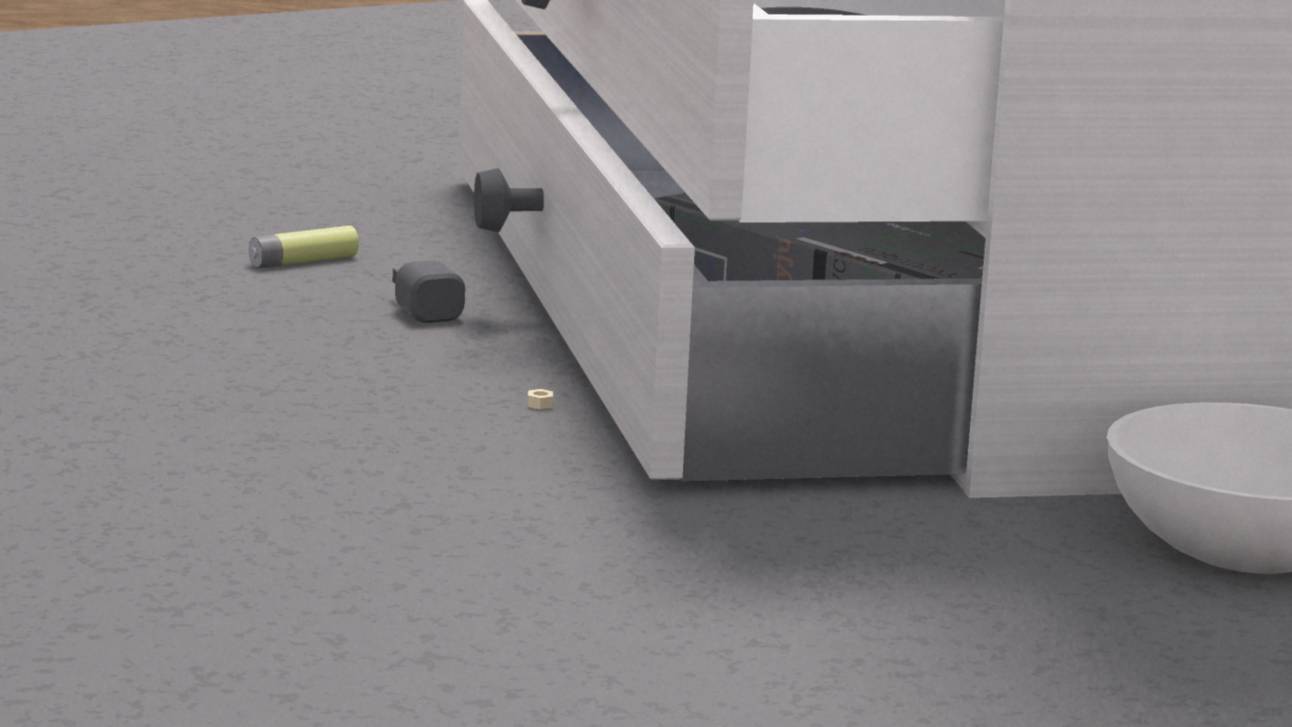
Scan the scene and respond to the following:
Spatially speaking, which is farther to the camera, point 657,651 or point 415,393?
point 415,393

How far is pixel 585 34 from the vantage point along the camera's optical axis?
1291mm

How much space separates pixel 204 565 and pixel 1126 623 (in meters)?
0.309

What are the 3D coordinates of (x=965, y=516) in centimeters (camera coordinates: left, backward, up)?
(-11.6, -109.7, -5.5)

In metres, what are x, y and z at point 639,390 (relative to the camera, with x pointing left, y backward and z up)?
(0.003, -1.114, -0.010)

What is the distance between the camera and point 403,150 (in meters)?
1.607

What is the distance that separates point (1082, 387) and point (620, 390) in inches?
6.85

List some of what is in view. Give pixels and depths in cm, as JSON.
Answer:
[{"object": "charger", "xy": [429, 291], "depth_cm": 129.5}, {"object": "nut", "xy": [540, 399], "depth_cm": 119.1}]

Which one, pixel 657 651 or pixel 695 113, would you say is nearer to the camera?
pixel 657 651

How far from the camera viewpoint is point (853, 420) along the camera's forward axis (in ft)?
3.639

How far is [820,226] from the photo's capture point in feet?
3.905

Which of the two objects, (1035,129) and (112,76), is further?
(112,76)

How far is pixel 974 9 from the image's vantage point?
58.81 inches

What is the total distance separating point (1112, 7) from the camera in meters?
1.071

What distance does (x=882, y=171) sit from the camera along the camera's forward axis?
42.62 inches

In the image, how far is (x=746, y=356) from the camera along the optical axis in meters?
1.093

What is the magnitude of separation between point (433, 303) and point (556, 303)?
0.058m

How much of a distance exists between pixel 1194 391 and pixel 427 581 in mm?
305
